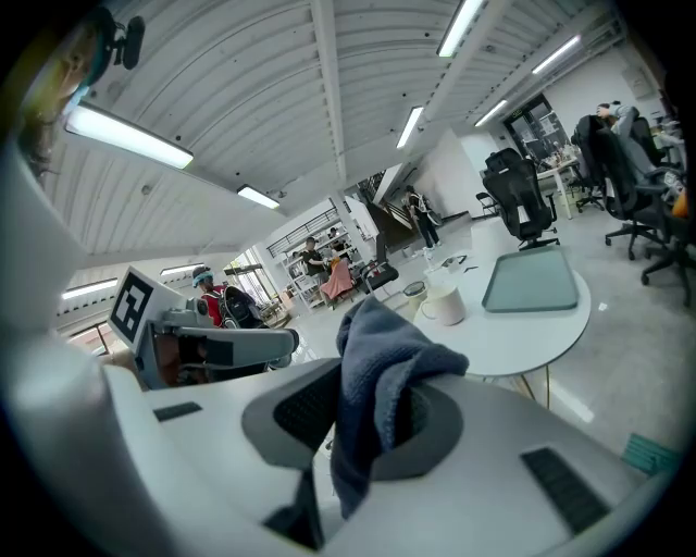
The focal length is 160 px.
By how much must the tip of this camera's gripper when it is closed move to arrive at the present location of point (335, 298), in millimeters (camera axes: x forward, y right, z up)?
(3597, -440, -441)

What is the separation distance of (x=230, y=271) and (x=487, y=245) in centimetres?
595.6

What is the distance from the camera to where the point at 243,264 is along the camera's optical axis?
4.665m

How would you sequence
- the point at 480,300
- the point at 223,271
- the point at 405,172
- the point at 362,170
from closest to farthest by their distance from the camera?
the point at 480,300 → the point at 362,170 → the point at 223,271 → the point at 405,172

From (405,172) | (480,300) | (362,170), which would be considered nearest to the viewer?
(480,300)

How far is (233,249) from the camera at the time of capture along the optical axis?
3.904 meters

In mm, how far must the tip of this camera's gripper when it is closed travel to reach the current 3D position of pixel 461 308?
387

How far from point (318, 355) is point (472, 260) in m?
2.035

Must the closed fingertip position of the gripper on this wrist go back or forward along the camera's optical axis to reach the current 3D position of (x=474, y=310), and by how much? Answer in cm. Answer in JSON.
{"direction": "forward", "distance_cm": 27.6}

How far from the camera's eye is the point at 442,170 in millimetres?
4088

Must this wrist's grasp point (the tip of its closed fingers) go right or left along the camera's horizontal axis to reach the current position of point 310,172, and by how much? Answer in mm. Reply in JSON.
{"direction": "left", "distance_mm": 895}

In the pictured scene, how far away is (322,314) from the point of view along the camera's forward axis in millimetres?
3525

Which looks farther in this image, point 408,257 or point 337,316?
point 408,257

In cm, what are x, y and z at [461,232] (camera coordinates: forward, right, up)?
(384.2, 282.2, 118.7)

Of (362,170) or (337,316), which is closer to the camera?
(337,316)

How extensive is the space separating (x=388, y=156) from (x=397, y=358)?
480.1cm

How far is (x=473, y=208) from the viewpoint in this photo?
3.896m

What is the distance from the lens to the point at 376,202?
5367mm

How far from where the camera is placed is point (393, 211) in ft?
17.446

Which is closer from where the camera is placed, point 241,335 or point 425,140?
point 241,335

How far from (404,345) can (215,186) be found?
2788mm

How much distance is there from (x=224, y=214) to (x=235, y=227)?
2.211ft

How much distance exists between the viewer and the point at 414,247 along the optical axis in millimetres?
4418

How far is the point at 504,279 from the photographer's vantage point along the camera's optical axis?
408 millimetres

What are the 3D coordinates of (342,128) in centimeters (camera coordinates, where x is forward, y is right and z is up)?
(196.1, -19.6, 221.2)

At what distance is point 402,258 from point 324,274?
223.2 centimetres

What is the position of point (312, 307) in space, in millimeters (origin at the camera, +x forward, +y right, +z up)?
(4305, -1143, -818)
